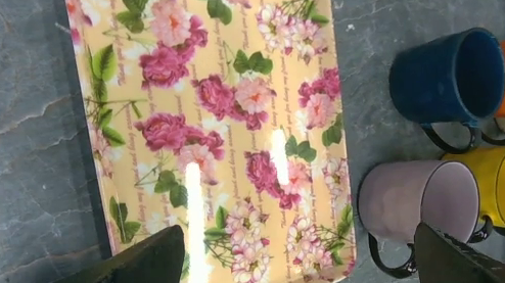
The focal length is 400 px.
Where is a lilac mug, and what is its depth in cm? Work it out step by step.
Pixel: (403, 194)
Edge pixels: (367, 229), (477, 192)
Size in pixels = √((477 - 367)² + (229 - 192)²) = 116 px
True size ≈ 11.3 cm
Distance from the camera = focal length × true size / size in pixels = 400 × 11.3 / 116 = 39.0 cm
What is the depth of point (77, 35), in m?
0.250
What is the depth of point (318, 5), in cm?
36.4
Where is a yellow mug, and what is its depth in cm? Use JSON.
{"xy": [503, 169], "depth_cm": 42.7}
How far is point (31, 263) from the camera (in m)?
0.255
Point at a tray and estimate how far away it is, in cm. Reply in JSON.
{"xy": [202, 38], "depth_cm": 30.6}
